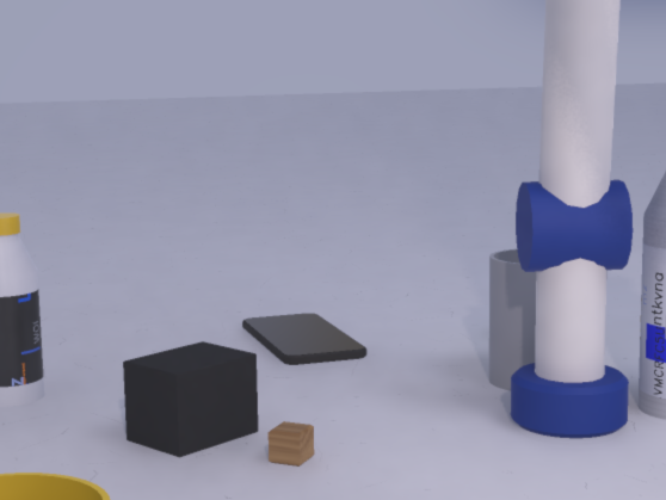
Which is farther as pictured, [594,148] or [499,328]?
[499,328]

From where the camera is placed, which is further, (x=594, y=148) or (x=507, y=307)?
(x=507, y=307)

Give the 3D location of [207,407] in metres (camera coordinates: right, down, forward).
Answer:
(-0.083, 0.104, 0.849)

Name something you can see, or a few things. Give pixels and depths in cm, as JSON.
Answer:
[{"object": "box", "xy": [190, 397], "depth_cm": 83.7}, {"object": "phone", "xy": [303, 339], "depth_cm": 111.5}]

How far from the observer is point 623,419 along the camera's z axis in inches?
34.54

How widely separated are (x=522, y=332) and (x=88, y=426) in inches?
12.77

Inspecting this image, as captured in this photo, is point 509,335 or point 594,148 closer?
point 594,148

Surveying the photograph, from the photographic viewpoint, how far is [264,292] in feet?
4.441

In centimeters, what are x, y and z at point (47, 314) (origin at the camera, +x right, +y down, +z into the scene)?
(-28.1, 6.3, 126.6)

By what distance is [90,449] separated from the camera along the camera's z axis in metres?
0.856

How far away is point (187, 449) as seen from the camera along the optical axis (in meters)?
0.840

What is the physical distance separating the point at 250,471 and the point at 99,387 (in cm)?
23.8

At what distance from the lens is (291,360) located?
3.479 ft

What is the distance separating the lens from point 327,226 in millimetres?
1801

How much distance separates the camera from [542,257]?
0.855 m

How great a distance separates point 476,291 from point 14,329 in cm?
55.1

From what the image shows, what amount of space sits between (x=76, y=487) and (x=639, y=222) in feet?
4.473

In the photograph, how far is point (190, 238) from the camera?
1716mm
